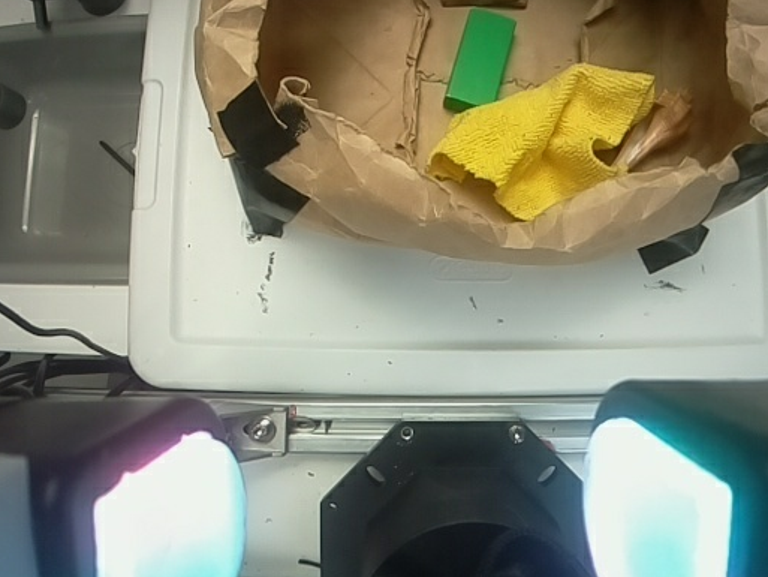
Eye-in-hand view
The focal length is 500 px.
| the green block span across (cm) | 3 |
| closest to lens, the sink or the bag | bag |
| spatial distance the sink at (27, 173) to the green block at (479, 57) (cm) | 30 |
